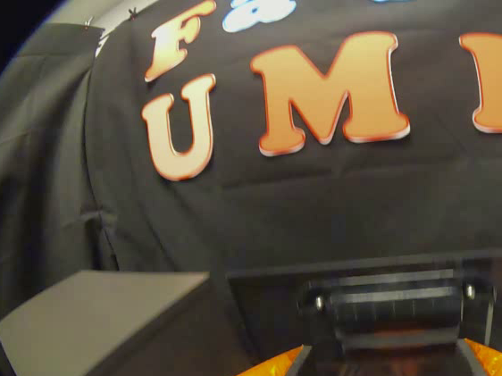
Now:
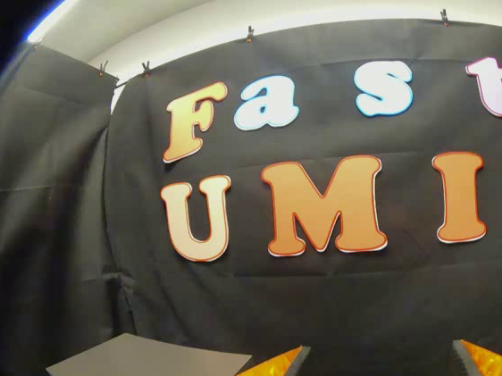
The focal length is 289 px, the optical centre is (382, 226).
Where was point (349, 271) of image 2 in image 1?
[362, 167]
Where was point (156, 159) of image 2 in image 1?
[138, 81]
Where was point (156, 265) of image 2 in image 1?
[139, 196]
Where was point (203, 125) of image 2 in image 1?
[188, 38]
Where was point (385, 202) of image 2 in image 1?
[404, 81]
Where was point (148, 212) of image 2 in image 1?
[130, 140]
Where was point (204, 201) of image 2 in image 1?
[187, 108]
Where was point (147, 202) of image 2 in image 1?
[130, 129]
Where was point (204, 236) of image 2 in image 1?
[187, 146]
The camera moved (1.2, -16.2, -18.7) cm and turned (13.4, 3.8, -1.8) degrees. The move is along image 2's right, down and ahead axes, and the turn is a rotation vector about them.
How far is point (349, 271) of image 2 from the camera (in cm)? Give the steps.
Match in image 1: (362, 167)
Lens distortion: too large to triangulate
Depth ≈ 87.8 cm
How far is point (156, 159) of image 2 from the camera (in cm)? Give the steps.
Match in image 1: (138, 81)
Lens distortion: too large to triangulate
Depth ≈ 83.2 cm
